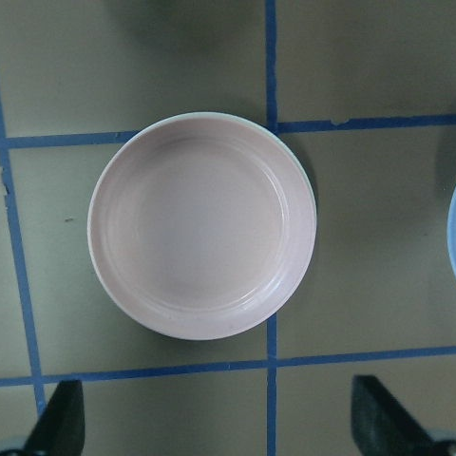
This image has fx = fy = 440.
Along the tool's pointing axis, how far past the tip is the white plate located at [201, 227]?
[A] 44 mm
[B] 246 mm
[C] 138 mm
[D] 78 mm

[B] 246 mm

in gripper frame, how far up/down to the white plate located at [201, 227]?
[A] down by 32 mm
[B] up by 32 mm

[B] up by 32 mm

